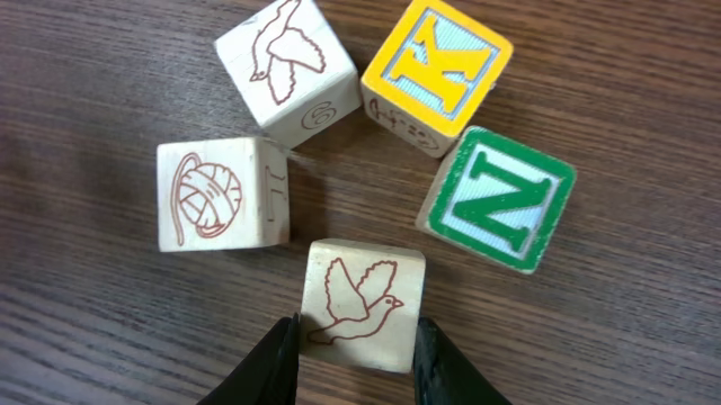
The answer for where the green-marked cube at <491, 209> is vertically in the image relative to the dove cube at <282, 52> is down.
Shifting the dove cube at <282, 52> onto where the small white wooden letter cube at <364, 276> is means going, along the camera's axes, 0.9 inches right, 2.3 inches down and 0.2 inches back.
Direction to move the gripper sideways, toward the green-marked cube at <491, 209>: right.
